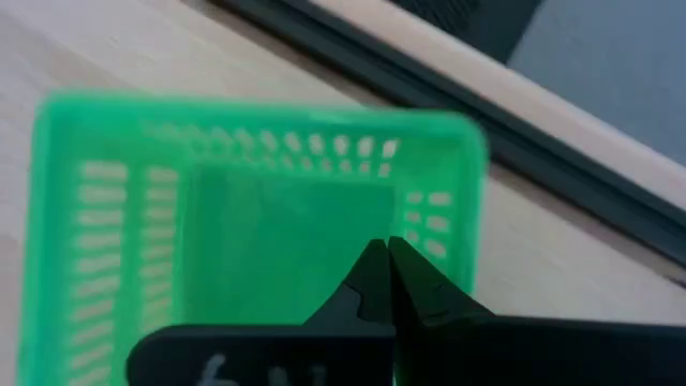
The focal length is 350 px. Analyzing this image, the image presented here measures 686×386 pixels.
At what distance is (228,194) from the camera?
145mm

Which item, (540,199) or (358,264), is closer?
(358,264)

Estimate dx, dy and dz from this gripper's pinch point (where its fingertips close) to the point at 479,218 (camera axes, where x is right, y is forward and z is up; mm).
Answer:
(41, 27, 9)

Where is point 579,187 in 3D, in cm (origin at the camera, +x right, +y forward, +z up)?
(9.6, 14.4, 0.3)

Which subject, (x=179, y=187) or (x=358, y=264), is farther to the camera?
(x=179, y=187)

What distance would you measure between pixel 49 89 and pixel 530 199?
20.5 centimetres

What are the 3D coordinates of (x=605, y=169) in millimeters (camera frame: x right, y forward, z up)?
(114, 153, 10)

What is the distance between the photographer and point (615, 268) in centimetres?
13.6

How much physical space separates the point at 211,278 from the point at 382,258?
8.9cm

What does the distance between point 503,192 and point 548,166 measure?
0.027 metres

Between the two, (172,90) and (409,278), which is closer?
(409,278)

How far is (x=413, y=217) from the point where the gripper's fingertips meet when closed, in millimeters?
35

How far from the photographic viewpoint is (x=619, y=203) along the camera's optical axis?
145 mm

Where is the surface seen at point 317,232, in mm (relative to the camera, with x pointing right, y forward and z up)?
(-13, 144, -16)

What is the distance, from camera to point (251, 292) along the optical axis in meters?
0.146

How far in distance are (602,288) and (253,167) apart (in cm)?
14.8

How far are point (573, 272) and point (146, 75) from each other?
0.191 m

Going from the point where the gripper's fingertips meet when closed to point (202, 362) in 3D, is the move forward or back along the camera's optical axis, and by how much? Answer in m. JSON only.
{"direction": "back", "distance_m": 0.073}

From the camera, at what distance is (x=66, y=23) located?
147 millimetres

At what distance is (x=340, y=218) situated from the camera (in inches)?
5.67

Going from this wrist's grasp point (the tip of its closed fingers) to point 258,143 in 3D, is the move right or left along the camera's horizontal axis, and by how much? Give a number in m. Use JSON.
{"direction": "left", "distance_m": 0.044}

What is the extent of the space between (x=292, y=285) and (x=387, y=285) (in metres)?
0.079

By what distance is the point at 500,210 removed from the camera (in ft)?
0.446

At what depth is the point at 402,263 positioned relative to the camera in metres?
0.086

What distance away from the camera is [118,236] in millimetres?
129
